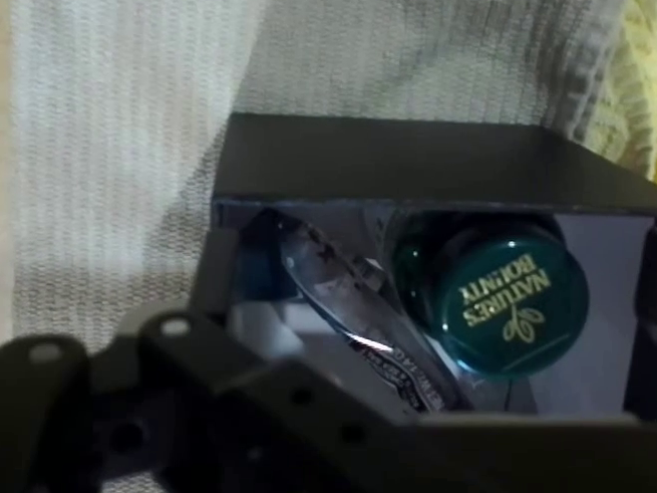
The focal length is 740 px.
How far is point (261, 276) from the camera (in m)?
0.266
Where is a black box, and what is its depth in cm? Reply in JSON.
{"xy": [331, 167], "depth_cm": 20.5}
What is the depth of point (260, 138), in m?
0.234
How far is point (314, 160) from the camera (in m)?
0.212
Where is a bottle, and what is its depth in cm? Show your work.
Position in the image: (487, 274)
Edge pixels: (396, 293), (589, 298)
Size in pixels = √((589 - 396)² + (298 - 293)²) = 193 px
Real size ≈ 5.0 cm
Depth = focal length × real size / size in pixels = 740 × 5.0 / 193 = 19.2 cm
